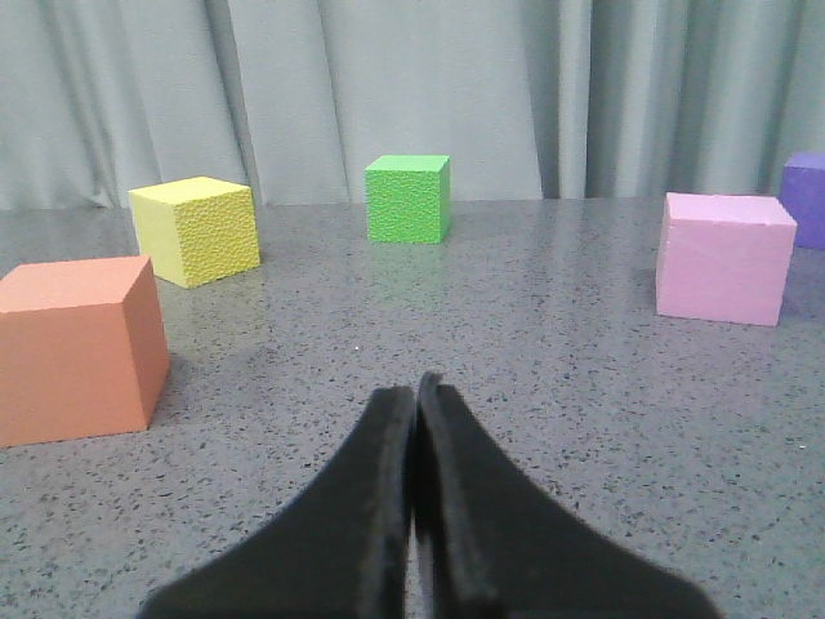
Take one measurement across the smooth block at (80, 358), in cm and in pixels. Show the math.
Real span ≈ 8.2 cm
Edge pixels: (73, 261), (87, 435)
Apparent span = sqrt((87 - 73)^2 + (435 - 261)^2) = 175 px
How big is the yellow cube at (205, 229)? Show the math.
Real span ≈ 8.4 cm
Edge pixels: (138, 243), (254, 220)
Apparent span = sqrt((254 - 138)^2 + (243 - 220)^2) = 118 px
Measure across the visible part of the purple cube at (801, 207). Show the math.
Real span ≈ 7.6 cm
Edge pixels: (801, 152), (801, 246)
Apparent span = 246 - 152 = 94 px
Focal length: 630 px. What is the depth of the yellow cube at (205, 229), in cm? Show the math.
Distance from the camera = focal length * real span / apparent span = 630 * 8.4 / 118 = 44.8 cm
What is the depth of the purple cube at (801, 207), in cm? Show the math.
Distance from the camera = focal length * real span / apparent span = 630 * 7.6 / 94 = 50.9 cm
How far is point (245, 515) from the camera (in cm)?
23.0
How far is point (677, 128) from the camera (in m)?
0.656
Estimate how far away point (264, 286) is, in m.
0.438
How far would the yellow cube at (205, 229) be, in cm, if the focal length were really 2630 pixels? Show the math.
Distance from the camera = focal length * real span / apparent span = 2630 * 8.4 / 118 = 187.2 cm
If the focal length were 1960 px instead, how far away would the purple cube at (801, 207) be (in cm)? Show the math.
Distance from the camera = focal length * real span / apparent span = 1960 * 7.6 / 94 = 158.5 cm
